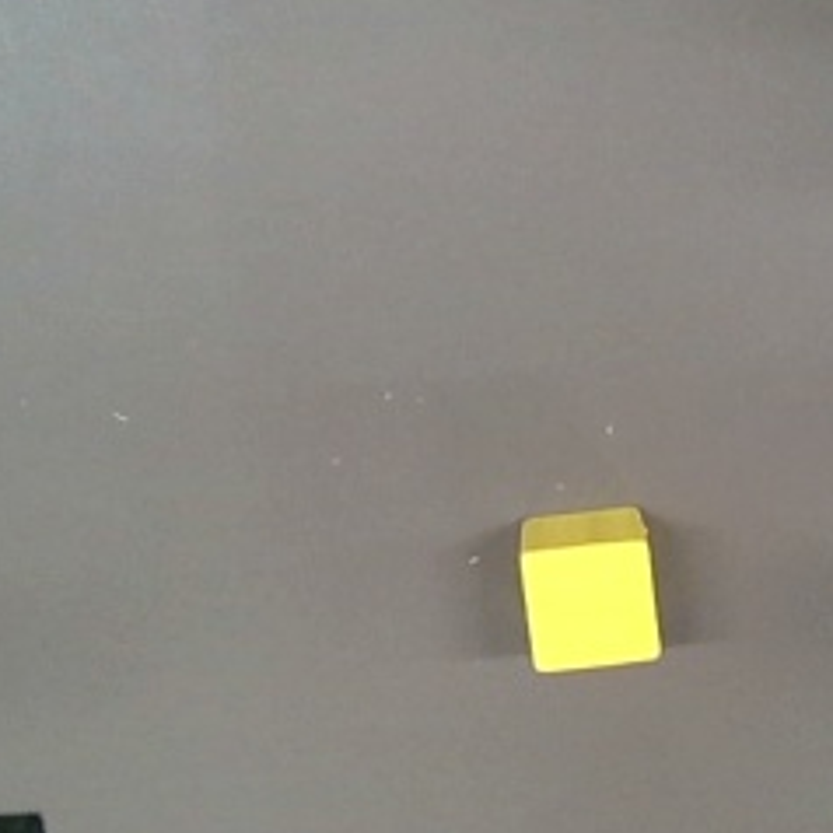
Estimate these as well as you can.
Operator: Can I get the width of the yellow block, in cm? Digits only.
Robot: 4.8
